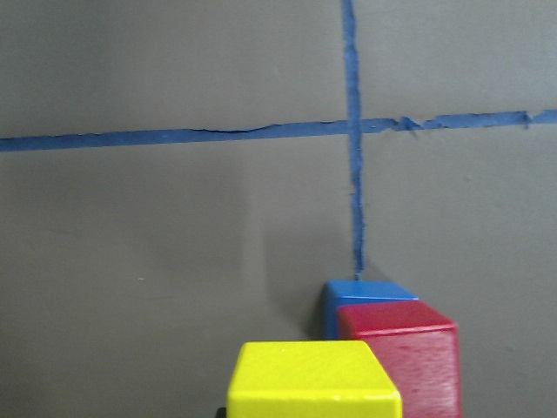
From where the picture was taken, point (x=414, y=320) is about 20.6 centimetres away.
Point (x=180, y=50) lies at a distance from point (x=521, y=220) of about 27.6 centimetres.
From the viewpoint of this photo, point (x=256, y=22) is 29.0 centimetres away.
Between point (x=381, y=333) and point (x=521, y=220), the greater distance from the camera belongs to point (x=521, y=220).
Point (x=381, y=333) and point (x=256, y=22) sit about 22.6 centimetres from each other.
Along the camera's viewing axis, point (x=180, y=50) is 28.9 centimetres out.
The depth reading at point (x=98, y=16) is 28.8 centimetres.
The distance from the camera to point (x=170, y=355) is 29.0 centimetres.
